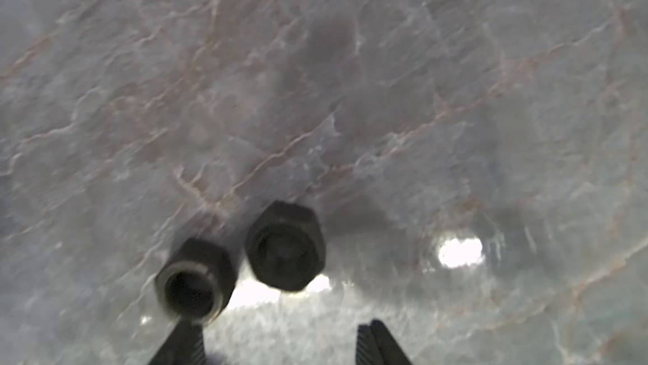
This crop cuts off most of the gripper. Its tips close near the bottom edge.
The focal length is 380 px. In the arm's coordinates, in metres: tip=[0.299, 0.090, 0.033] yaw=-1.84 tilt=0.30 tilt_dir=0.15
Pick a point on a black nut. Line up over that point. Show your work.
Black nut: at (286, 246)
Spot straight below the gripper: (285, 295)
Gap right in the picture ≈ 0.001 m
Gap up in the picture ≈ 0.019 m
Picture right, in the arm's axes = (cos(yaw), sin(yaw)) = (cos(-1.84), sin(-1.84)) = (-0.266, -0.964)
Picture up, in the arm's axes = (-sin(yaw), cos(yaw)) = (0.964, -0.266)
Move = gap right * picture right + gap up * picture up = 0.001 * (-0.266, -0.964) + 0.019 * (0.964, -0.266) = (0.018, -0.006) m
Target = tip + move = (0.299, 0.090) + (0.018, -0.006) = (0.317, 0.084) m
Distance to move = sqrt(0.018^2 + (-0.006)^2) = 0.019 m
Already lined up (within 0.02 m)? 0.019 < 0.02, so yes
